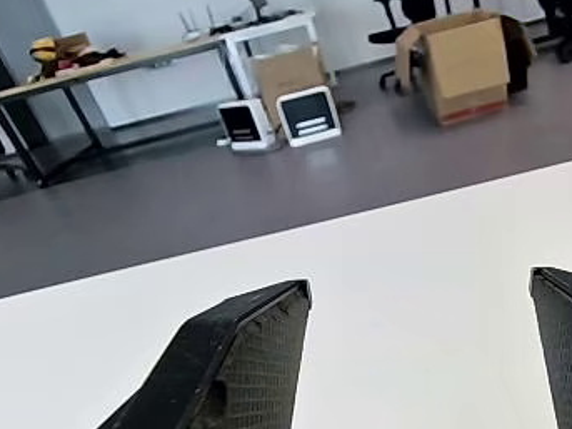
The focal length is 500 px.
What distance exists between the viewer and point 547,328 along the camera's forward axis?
0.08m

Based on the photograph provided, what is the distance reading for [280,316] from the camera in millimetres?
88

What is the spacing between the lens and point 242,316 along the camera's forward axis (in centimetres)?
7.7

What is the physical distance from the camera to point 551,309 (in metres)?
0.08

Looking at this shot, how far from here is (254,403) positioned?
7.4cm

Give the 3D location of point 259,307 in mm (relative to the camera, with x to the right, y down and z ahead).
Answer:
(-4, 15, 81)

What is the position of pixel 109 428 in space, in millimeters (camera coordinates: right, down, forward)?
(-20, 25, 61)

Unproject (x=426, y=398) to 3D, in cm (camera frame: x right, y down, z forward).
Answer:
(7.1, 9.5, 24.5)

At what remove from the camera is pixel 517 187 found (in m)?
0.43

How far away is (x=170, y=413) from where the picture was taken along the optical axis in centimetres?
6.0

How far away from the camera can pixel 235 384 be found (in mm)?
69

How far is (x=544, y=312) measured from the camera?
0.09 metres
